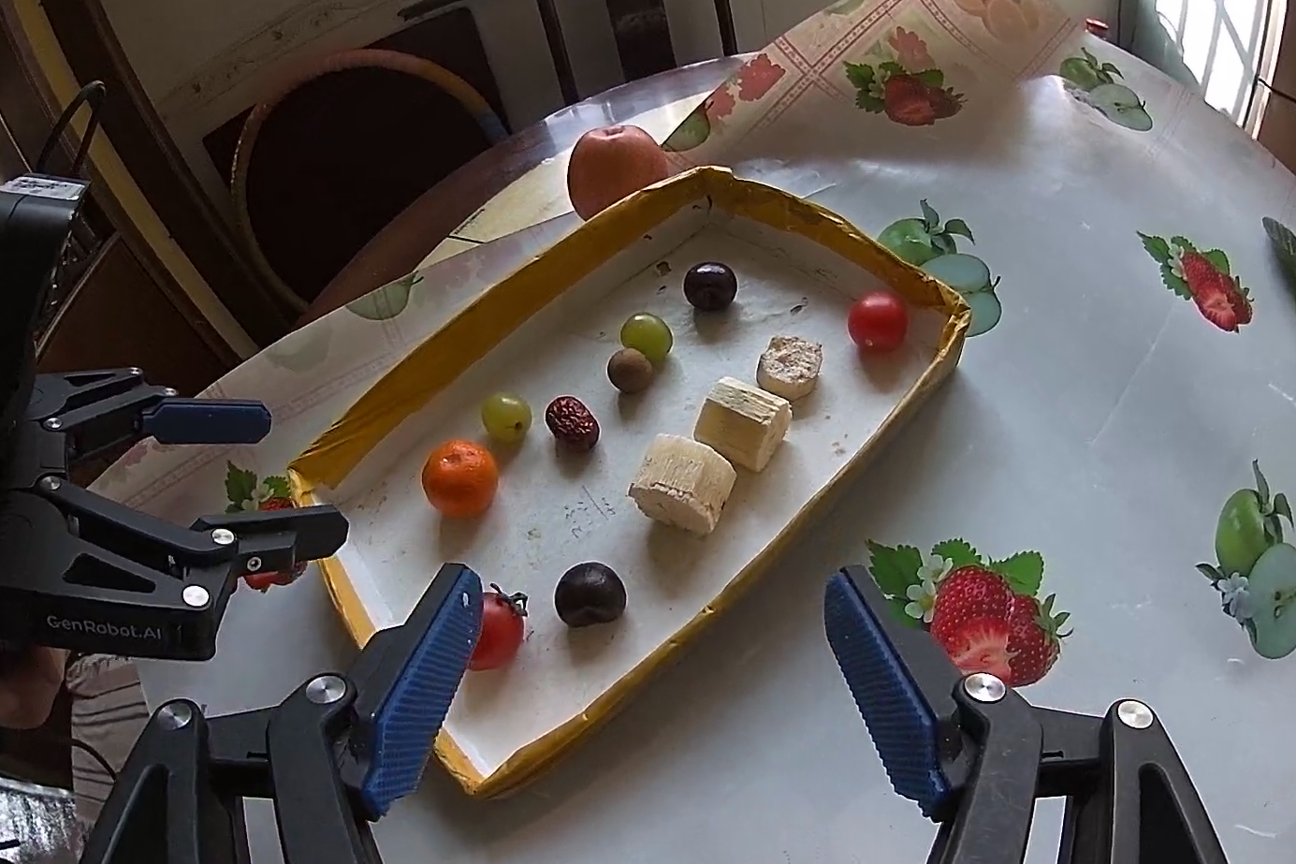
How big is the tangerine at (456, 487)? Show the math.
Actual size ≈ 3.5 cm
Edge pixels: (450, 516), (468, 441)
Size in pixels = √((468 - 450)² + (516 - 441)²) = 77 px
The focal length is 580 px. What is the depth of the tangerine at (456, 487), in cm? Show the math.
Distance = focal length × actual size / size in pixels = 580 × 3.5 / 77 = 26.4 cm
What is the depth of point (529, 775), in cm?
17.0
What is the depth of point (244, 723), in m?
0.063
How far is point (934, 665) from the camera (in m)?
0.078
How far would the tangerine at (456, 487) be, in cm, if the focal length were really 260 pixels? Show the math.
Distance = focal length × actual size / size in pixels = 260 × 3.5 / 77 = 11.8 cm
